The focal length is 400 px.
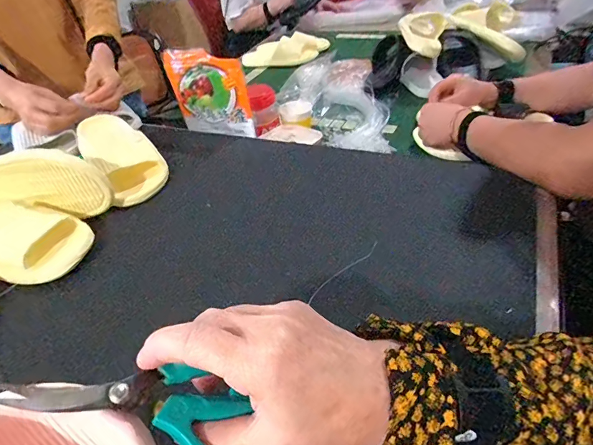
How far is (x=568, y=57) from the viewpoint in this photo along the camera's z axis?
4.171ft

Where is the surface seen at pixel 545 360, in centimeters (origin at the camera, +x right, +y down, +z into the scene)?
(15.6, 8.6, 24.8)

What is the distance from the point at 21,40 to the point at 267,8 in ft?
4.133

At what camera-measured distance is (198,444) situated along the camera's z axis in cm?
19.4

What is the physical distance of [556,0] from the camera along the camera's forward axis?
62.72 inches

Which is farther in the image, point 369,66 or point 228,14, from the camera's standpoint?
point 228,14

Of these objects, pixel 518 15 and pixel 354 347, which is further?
pixel 518 15

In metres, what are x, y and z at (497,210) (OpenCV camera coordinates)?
(0.242, -0.014, 0.477)

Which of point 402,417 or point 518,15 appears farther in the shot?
point 518,15

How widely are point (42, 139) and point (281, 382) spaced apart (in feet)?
2.341

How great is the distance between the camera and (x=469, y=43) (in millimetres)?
1117

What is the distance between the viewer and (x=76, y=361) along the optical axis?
472 mm

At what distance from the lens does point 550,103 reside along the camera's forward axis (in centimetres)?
86.3

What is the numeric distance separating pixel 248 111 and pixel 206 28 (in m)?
1.583

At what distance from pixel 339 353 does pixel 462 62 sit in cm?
121.4

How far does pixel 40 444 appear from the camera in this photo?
0.623 ft

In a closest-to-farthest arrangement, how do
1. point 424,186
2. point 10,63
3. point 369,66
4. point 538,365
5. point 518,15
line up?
point 538,365, point 424,186, point 10,63, point 369,66, point 518,15

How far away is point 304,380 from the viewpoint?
18.8 centimetres

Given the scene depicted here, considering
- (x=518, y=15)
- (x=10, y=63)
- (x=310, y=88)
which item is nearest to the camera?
(x=10, y=63)

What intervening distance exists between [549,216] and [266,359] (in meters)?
0.431

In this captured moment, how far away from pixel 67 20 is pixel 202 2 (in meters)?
1.270

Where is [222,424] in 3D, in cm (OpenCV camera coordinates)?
(-3.8, 10.4, 20.4)

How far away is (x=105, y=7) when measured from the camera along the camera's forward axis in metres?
0.838
